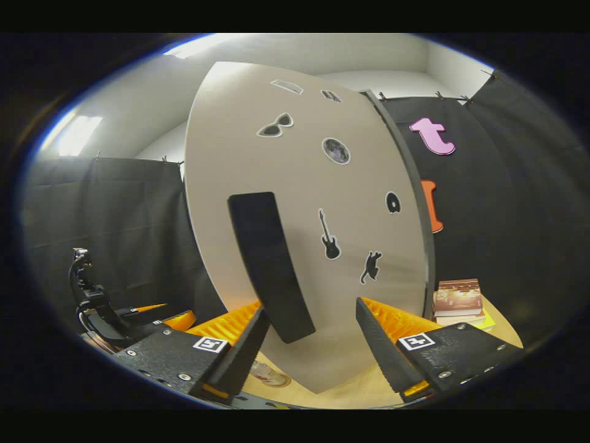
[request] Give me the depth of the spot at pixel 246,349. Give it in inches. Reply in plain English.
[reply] The spot at pixel 246,349 appears at a camera distance of 2.9 in.
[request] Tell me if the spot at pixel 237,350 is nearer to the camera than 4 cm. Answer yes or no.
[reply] no
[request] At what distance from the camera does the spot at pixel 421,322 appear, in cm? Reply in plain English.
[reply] The camera sees the spot at pixel 421,322 at a depth of 7.7 cm.
